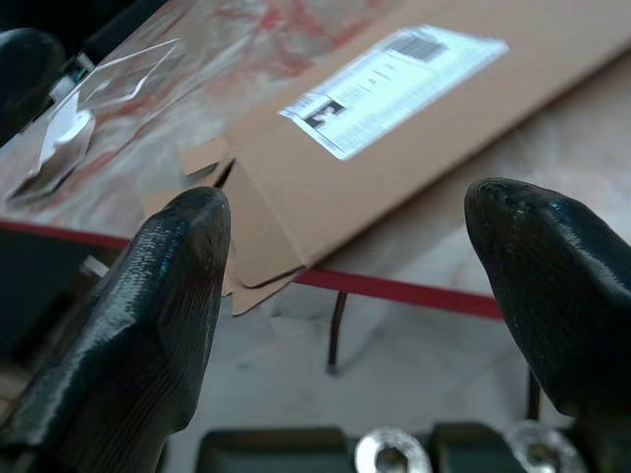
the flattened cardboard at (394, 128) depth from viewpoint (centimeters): 21.0
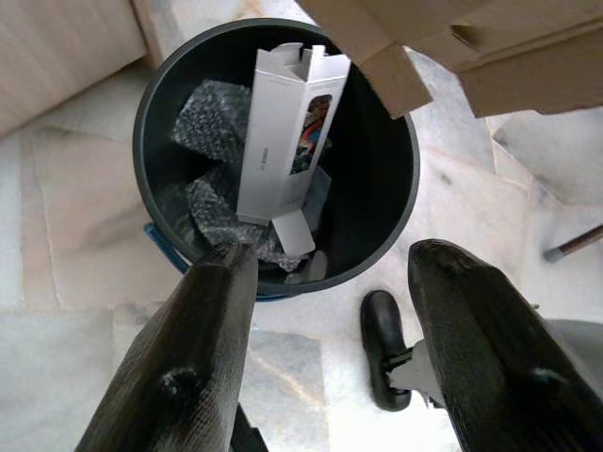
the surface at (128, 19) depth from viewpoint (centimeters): 47.7
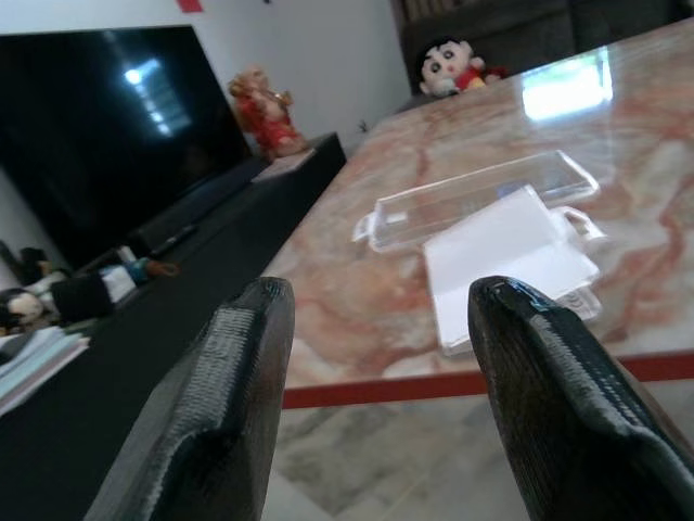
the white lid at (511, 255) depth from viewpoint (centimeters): 27.6
